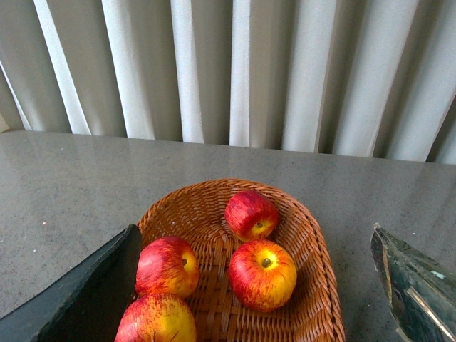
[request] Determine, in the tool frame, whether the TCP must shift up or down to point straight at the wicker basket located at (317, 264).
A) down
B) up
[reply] A
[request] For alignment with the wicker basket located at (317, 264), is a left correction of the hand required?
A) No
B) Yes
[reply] A
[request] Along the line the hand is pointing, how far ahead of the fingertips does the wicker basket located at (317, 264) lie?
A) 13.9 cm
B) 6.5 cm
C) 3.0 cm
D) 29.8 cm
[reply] A
